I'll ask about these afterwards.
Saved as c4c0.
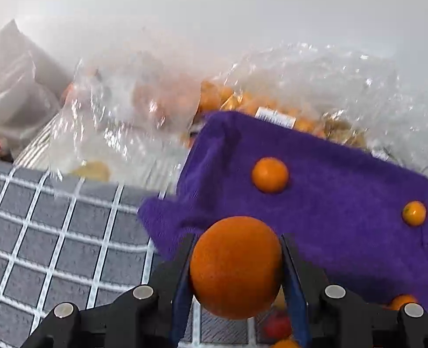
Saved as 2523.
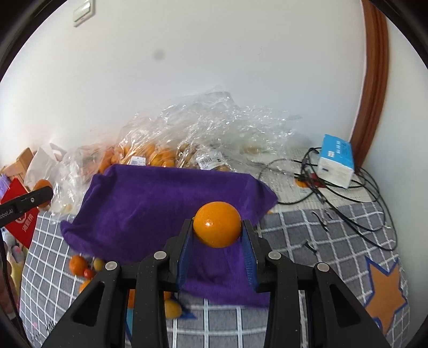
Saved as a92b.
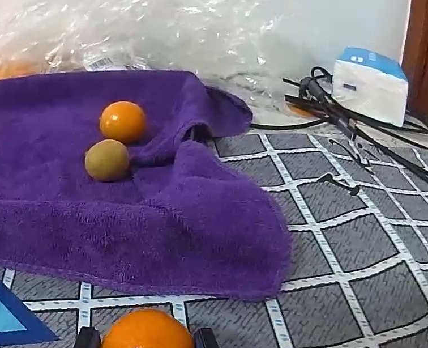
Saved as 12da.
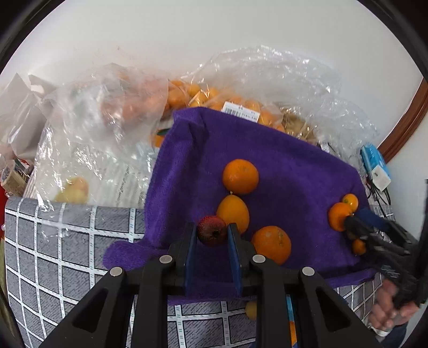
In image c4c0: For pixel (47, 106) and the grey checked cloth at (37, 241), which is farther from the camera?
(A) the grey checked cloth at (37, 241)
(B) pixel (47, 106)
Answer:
B
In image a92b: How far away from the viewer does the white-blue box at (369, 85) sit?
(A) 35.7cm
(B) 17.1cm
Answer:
A
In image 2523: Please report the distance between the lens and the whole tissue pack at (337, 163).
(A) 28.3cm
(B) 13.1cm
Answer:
A
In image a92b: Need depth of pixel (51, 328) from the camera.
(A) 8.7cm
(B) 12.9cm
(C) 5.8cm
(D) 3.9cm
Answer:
B
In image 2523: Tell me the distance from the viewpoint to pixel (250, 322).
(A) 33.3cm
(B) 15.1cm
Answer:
B
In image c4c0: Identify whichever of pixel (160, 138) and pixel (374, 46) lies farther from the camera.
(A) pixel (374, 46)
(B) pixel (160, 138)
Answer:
A
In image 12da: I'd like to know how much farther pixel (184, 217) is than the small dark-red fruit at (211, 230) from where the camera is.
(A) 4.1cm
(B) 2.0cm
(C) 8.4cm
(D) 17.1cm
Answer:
A
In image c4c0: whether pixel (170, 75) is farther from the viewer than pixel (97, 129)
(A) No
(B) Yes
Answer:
B
